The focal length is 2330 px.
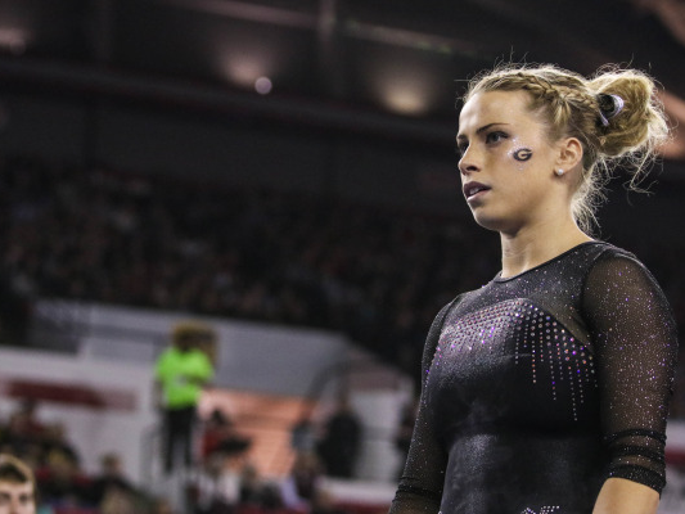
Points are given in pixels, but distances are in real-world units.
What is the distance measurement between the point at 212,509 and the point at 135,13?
22.9 metres

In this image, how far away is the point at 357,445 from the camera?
26141mm

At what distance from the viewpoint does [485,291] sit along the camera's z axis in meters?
4.44

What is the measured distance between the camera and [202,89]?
44.9m

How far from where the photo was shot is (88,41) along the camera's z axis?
43.6 m

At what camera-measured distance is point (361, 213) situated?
151 feet

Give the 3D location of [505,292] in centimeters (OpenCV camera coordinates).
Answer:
(30, 6, 427)

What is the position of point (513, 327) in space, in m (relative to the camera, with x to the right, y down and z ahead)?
(0.30, 0.12, 4.05)

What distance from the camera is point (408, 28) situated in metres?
43.7

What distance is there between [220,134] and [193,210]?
6169 millimetres

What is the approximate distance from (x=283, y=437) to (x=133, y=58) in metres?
12.6

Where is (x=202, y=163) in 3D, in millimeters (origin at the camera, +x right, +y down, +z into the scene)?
(-2838, -1888, 47148)

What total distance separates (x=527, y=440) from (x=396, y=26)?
3987 cm

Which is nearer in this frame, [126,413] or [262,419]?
[126,413]

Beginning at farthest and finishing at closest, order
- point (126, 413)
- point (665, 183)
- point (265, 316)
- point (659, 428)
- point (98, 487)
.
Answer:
point (665, 183) > point (265, 316) > point (126, 413) > point (98, 487) > point (659, 428)

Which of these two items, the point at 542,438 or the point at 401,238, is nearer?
the point at 542,438

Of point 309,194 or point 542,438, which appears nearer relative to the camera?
point 542,438

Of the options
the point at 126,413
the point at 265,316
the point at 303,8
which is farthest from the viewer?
the point at 303,8

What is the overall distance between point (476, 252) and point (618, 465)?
4121 centimetres

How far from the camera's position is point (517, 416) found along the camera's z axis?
389cm

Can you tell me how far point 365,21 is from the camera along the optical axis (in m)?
43.0

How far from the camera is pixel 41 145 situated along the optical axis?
4520cm

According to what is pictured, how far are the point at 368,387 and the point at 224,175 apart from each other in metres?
15.2
